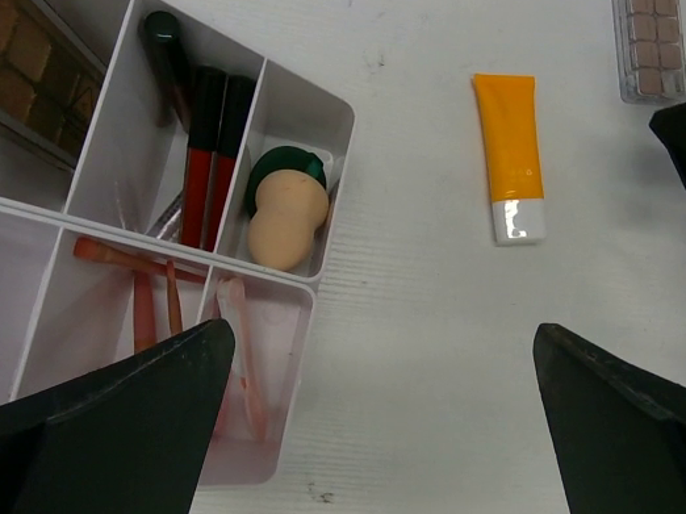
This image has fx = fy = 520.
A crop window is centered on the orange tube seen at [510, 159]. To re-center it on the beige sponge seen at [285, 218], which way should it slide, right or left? left
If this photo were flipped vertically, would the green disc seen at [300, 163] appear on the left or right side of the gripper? left
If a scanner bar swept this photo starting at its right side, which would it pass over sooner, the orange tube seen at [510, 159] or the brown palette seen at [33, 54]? the orange tube
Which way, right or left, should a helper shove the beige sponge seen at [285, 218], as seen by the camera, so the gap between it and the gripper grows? left
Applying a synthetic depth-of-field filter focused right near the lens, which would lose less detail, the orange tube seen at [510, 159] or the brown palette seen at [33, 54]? the brown palette
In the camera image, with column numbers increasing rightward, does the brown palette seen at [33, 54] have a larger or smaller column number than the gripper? smaller
